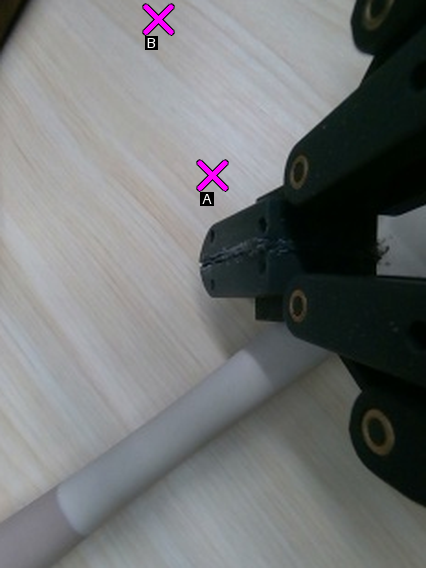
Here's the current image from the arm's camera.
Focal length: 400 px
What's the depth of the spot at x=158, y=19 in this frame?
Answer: 14.7cm
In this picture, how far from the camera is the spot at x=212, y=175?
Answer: 12.7cm
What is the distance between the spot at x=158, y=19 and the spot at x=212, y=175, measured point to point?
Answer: 6.8cm
